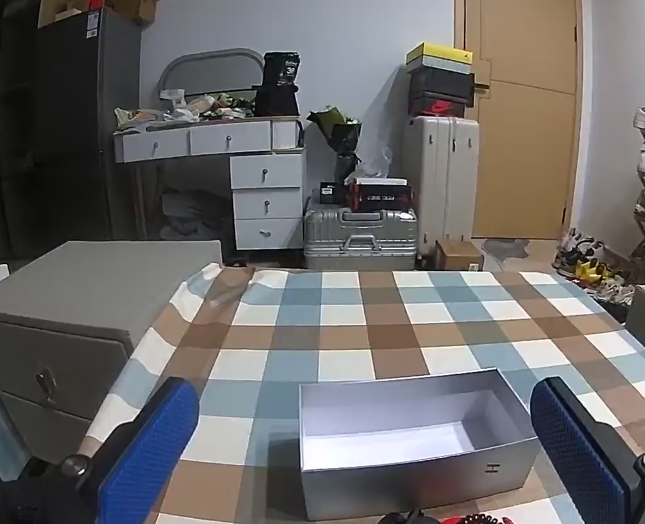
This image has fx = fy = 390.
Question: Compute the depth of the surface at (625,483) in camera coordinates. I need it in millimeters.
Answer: 50 mm

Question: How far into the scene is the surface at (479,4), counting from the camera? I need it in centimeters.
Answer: 183.6 cm

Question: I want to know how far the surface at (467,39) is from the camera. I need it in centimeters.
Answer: 192.6 cm

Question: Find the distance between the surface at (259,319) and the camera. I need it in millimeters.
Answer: 558 mm

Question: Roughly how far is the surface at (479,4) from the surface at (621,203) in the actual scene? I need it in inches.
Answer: 57.9 in

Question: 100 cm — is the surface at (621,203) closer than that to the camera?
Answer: No

